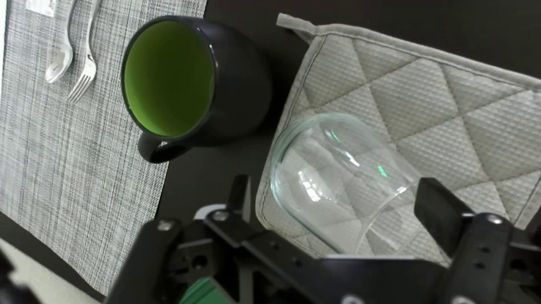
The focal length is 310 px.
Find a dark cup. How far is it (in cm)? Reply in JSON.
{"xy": [196, 74], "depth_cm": 28.0}
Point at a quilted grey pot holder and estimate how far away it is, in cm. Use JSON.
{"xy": [451, 108], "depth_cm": 24.2}
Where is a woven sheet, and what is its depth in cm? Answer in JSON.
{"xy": [81, 186], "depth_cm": 43.2}
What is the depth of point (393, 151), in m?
0.262
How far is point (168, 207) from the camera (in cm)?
37.4
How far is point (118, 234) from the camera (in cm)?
41.0
